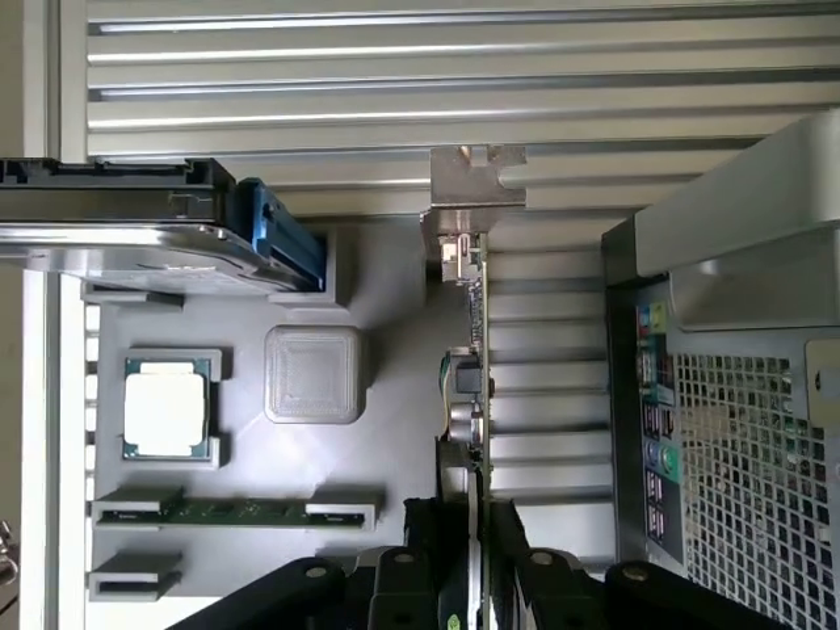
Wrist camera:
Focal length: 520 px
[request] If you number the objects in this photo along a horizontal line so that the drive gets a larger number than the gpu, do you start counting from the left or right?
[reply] right
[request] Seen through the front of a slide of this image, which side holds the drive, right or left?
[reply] left
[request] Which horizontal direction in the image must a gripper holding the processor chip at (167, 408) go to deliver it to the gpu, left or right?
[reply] right
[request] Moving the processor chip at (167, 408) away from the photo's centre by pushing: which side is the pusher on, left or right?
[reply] right
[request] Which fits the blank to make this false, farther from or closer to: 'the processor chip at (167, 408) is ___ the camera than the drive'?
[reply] closer to
